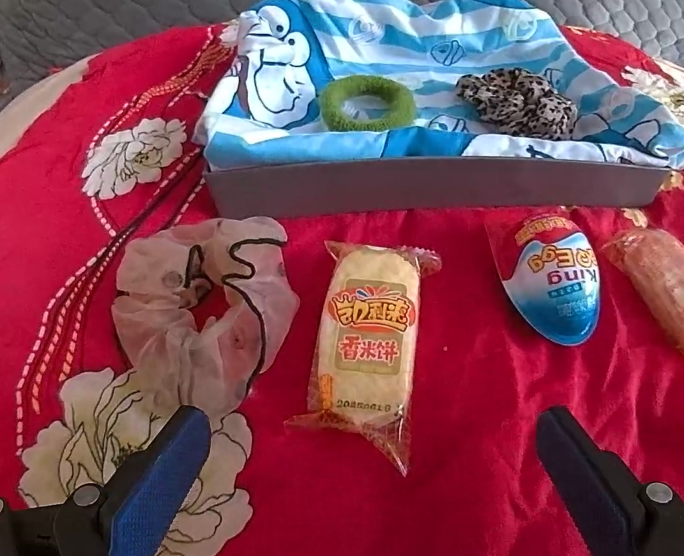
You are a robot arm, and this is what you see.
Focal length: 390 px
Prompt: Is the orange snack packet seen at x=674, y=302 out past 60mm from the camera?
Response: Yes

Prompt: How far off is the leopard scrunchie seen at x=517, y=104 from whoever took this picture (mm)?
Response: 238

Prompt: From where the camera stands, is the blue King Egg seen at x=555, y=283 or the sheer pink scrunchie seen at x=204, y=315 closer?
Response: blue King Egg

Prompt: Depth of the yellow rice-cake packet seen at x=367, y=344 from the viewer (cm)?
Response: 15.4

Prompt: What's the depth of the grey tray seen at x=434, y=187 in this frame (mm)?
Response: 212

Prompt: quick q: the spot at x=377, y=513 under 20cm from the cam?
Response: Yes

